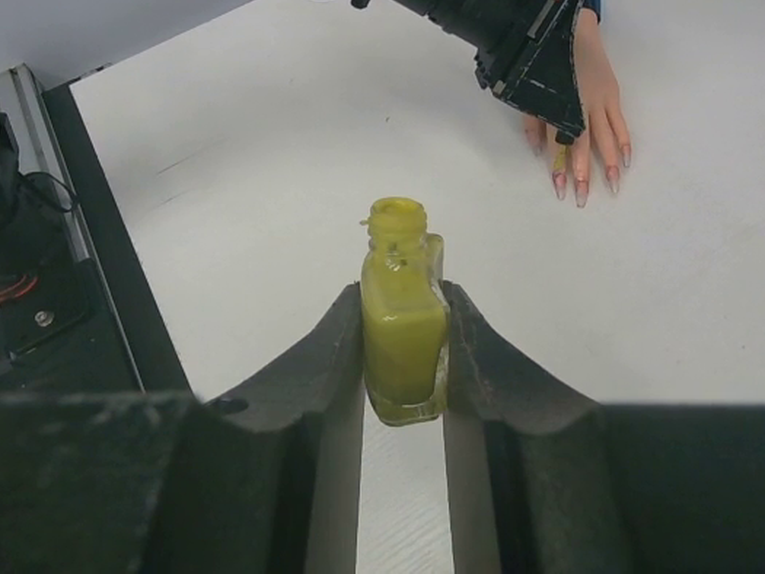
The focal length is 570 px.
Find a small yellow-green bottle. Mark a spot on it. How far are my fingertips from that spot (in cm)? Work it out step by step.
Where the fingertips would meet: pixel (404, 298), depth ≈ 14.9 cm
Small yellow-green bottle: pixel (405, 312), depth ≈ 11.2 cm
Forward = object depth − fingertip depth = 11.2 − 14.9 = -3.7 cm
Right of the fingertips ≈ 0.1 cm
Down from the fingertips ≈ -0.2 cm
Total distance = √(forward² + right² + down²) = √((-3.7)² + 0.1² + (-0.2)²) = 3.7 cm
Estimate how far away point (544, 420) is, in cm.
6.7
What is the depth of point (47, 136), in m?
0.624
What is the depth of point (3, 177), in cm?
43.2
